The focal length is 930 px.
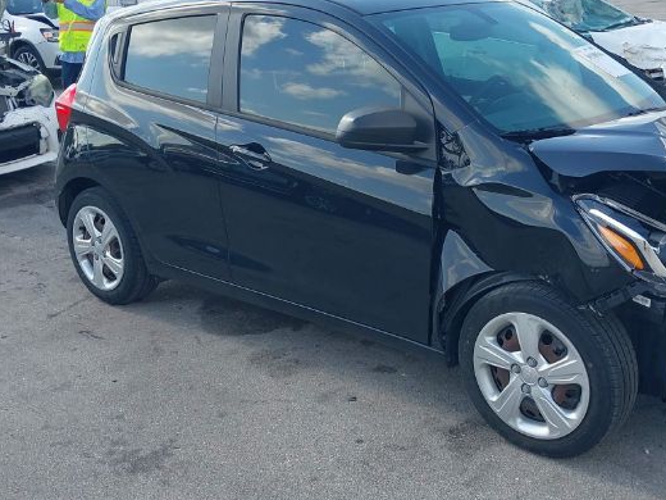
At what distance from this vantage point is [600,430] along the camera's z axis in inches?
134

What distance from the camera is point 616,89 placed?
4326 mm

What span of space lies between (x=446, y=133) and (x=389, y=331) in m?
0.91

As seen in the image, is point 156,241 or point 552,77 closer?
point 552,77

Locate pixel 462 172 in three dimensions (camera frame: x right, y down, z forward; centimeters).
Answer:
(51, -30, 361)

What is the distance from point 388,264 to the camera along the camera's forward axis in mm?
3905

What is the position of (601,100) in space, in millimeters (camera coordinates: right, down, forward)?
(1226, -682, 4163)

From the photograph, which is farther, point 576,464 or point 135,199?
point 135,199

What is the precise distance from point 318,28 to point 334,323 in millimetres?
1335

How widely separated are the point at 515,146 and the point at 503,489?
1294 millimetres

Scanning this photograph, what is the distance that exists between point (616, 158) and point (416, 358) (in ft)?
5.58

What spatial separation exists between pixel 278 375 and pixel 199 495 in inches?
41.3

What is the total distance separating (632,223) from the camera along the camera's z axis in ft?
10.6

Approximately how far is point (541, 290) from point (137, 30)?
2.86 meters

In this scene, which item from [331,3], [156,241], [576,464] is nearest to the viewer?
[576,464]

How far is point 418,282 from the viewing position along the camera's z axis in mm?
3818

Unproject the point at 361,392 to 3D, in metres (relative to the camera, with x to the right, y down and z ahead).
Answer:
(0.13, 0.66, 4.29)

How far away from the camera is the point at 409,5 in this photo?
4283 millimetres

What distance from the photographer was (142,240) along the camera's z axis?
202 inches

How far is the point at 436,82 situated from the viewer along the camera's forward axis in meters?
3.76

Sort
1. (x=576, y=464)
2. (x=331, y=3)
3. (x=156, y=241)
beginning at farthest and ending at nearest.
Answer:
(x=156, y=241), (x=331, y=3), (x=576, y=464)

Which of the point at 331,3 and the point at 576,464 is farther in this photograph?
the point at 331,3

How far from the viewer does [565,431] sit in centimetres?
350
